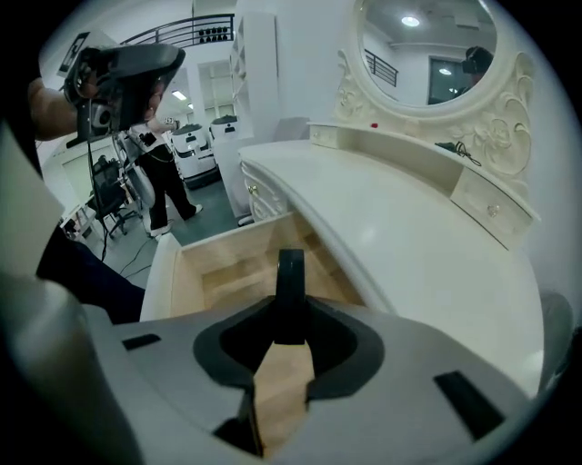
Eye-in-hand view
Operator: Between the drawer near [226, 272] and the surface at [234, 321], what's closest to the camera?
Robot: surface at [234, 321]
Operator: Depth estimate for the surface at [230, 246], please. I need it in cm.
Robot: 22.8
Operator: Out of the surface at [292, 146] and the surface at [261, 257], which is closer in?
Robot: surface at [261, 257]
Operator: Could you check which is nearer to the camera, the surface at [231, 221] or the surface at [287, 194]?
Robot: surface at [287, 194]
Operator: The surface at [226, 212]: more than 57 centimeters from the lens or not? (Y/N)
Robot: Y
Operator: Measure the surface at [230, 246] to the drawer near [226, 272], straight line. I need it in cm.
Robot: 5.7
